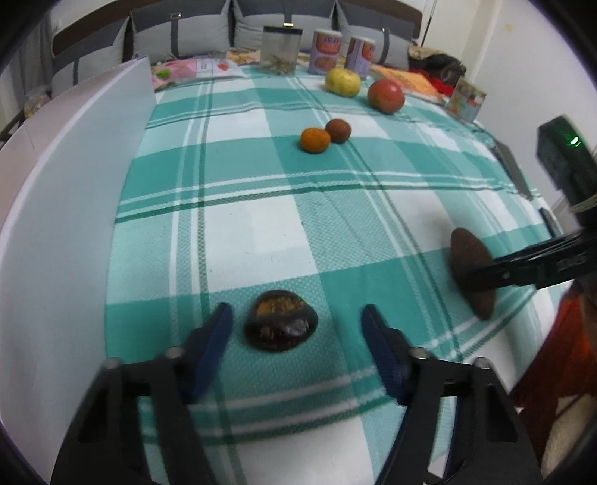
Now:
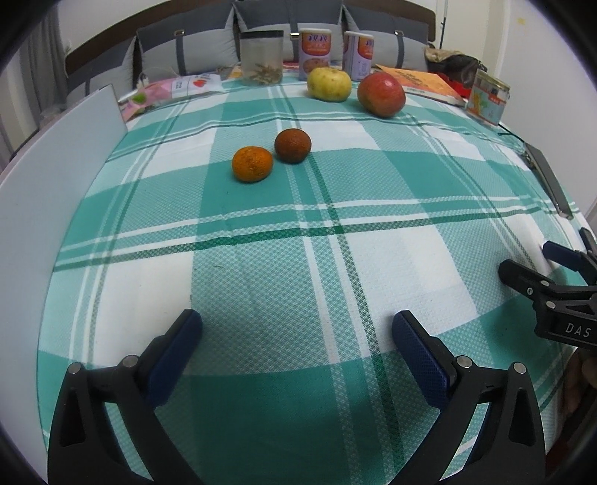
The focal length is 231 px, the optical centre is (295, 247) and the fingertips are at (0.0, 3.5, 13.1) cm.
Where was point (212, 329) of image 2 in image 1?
[326, 240]
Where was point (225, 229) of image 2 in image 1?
[311, 182]
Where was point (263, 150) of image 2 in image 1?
[325, 131]
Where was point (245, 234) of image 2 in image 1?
[327, 185]
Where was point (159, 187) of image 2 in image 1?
[232, 150]
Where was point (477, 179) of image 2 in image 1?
[456, 164]
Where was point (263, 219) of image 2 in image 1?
[335, 177]
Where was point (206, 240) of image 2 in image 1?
[299, 188]
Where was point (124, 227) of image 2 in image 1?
[209, 179]
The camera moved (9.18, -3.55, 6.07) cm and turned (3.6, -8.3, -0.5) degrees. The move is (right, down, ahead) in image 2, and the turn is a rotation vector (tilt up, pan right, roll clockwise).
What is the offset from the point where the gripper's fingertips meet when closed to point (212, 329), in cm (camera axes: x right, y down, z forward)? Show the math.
Match in image 1: (326, 240)
Lens distortion: small
With the camera's turn undone = (326, 240) rotated by (-3.6, 8.3, 0.5) degrees = (361, 255)
Disparity in x = 361 - 212 = 149 px
Pixels from centre = 361 - 295 = 66 px
Depth = (focal length * move right - pixels from centre * move ahead) / disparity = (231 * 9.18 - 66 * 6.07) / 149 = (2120.58 - 400.62) / 149 = 1719.96 / 149 = 11.5 cm
Right of the camera ~ -4.6 cm
Down from the camera ~ 4.5 cm
From the fingertips = (right, down, depth) - fingertips = (-4.6, 4.5, 11.5) - (0.0, 3.5, 13.1) = (-4.6, 1.0, -1.6) cm
If I closed now, would that point be between the fingertips? maybe
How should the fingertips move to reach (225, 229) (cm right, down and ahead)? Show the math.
Match in image 1: (311, 182)
Lens distortion: small
With the camera's turn undone = (311, 182) rotated by (-3.6, 8.3, 0.5) degrees = (345, 197)
Disparity in x = 345 - 225 = 120 px
Pixels from centre = 345 - 295 = 50 px
Depth = (focal length * move right - pixels from centre * move ahead) / disparity = (231 * 9.18 - 50 * 6.07) / 120 = (2120.58 - 303.5) / 120 = 1817.08 / 120 = 15.1 cm
Right of the camera ~ -4.8 cm
Down from the camera ~ -1.2 cm
From the fingertips = (right, down, depth) - fingertips = (-4.8, -1.2, 15.1) - (0.0, 3.5, 13.1) = (-4.8, -4.7, 2.0) cm
If I closed now, would that point be between the fingertips? no
